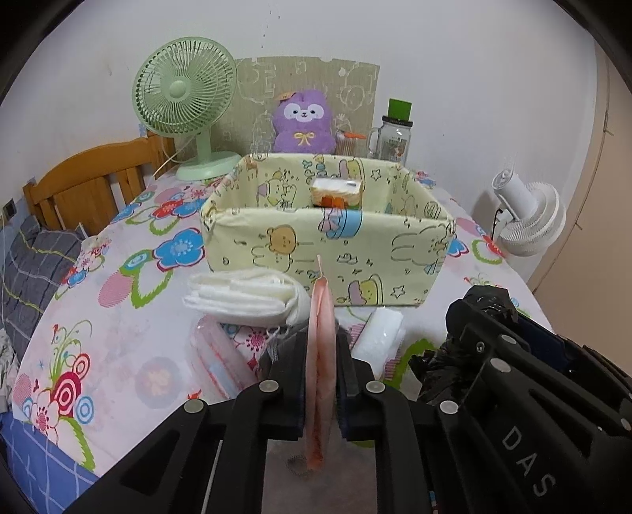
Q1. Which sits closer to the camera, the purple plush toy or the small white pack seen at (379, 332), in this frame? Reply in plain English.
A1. Comparing the purple plush toy and the small white pack seen at (379, 332), the smaller distance from the camera belongs to the small white pack.

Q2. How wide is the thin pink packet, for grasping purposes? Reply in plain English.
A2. The thin pink packet is roughly 11 millimeters across.

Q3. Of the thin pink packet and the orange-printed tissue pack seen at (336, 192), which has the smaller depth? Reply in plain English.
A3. Between the thin pink packet and the orange-printed tissue pack seen at (336, 192), the one that comes first in depth is the thin pink packet.

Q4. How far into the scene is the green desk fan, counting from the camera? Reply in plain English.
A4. The depth of the green desk fan is 313 millimeters.

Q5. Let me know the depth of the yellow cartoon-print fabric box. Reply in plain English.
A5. From the lens, the yellow cartoon-print fabric box is about 169 millimeters away.

